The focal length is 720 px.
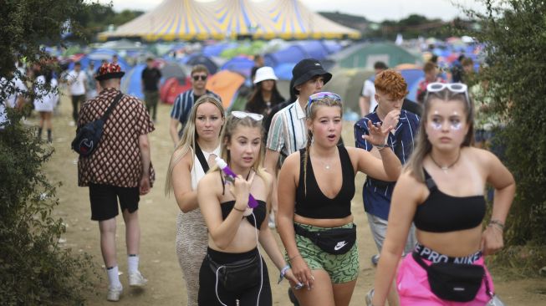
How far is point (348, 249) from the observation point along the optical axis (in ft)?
14.2

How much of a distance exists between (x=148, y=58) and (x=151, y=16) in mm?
44421

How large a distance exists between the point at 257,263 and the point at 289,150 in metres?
2.08

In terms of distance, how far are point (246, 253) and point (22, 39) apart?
2582mm

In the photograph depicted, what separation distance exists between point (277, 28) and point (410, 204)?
5880 cm

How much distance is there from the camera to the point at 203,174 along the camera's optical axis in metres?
4.62

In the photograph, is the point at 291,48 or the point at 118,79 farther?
the point at 291,48

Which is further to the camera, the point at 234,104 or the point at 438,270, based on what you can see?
the point at 234,104

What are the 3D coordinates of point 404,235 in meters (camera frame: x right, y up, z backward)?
(0.58, -0.37, -3.21)

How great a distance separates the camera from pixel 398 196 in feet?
10.4

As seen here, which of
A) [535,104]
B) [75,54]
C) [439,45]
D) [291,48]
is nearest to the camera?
[535,104]

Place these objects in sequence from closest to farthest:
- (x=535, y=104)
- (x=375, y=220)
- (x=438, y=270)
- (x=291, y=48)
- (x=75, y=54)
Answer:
1. (x=438, y=270)
2. (x=375, y=220)
3. (x=535, y=104)
4. (x=291, y=48)
5. (x=75, y=54)

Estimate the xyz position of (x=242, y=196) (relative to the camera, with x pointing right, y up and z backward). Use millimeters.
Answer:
(-154, -215, -3615)

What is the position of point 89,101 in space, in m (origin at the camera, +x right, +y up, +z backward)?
(-1.61, 0.45, -6.36)

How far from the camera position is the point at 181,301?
6.48 m

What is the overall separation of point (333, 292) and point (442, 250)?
1.31m

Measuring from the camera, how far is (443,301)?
3.21 metres

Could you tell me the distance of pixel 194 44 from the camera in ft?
215

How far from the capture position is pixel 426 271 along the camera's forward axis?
321cm

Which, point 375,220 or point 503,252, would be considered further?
point 503,252

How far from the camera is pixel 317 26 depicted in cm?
6300

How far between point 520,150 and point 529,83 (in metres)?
0.60

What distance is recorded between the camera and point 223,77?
873 inches
